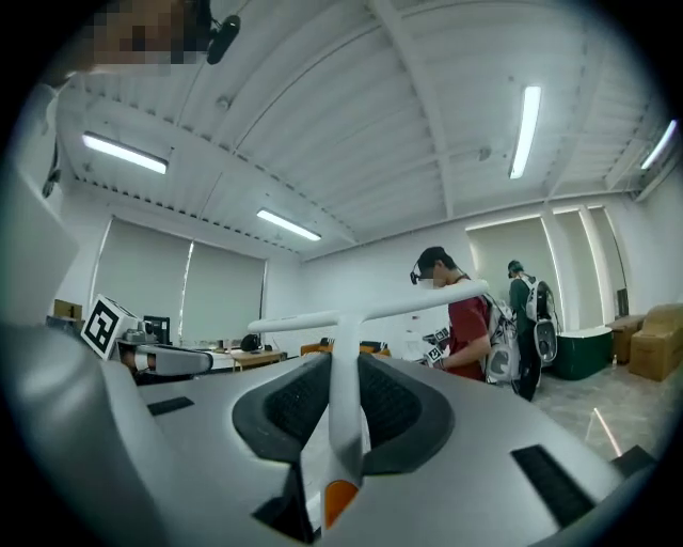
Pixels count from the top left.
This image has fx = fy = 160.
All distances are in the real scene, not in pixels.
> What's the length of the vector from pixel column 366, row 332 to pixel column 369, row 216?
About 2.30 m.
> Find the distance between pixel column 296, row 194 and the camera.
I'd estimate 2.17 m.
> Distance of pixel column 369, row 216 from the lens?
Its depth is about 2.85 m.
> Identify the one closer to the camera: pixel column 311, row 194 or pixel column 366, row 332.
Pixel column 311, row 194 sits closer.
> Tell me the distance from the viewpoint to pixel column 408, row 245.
Its depth is about 3.01 m.
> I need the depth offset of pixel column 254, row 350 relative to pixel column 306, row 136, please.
It's 1.58 m farther away.
